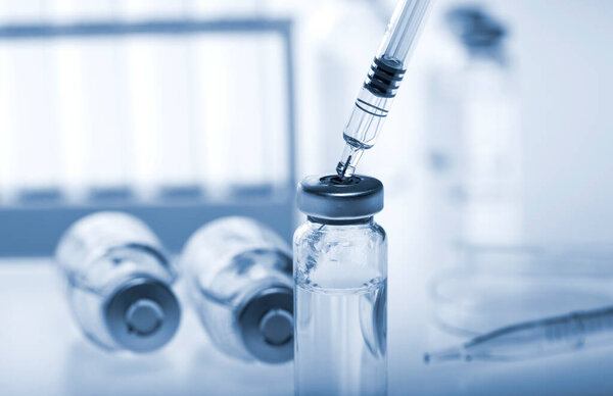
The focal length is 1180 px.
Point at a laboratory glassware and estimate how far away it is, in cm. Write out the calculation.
Location: (242, 288)
Edges: (217, 219), (270, 362)
Size in the image = sqrt((270 - 217)**2 + (362 - 219)**2) = 153 px
Real size ~ 4.1 cm
Distance = focal length * real size / size in the image = 1180 * 4.1 / 153 = 31.6 cm
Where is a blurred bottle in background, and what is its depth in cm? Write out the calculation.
Location: (474, 142)
Edges: (472, 244), (476, 7)
Size in the image = sqrt((476 - 472)**2 + (244 - 7)**2) = 237 px
Real size ~ 8.9 cm
Distance = focal length * real size / size in the image = 1180 * 8.9 / 237 = 44.3 cm
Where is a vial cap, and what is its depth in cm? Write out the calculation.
Location: (340, 197)
Edges: (297, 197), (382, 197)
Size in the image = 382 - 297 = 85 px
Real size ~ 1.9 cm
Distance = focal length * real size / size in the image = 1180 * 1.9 / 85 = 26.4 cm
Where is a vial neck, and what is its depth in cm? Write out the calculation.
Location: (341, 220)
Edges: (309, 220), (373, 220)
Size in the image = 373 - 309 = 64 px
Real size ~ 1.5 cm
Distance = focal length * real size / size in the image = 1180 * 1.5 / 64 = 27.7 cm
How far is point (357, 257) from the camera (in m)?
0.287
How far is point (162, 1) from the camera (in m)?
0.412
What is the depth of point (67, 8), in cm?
40.7
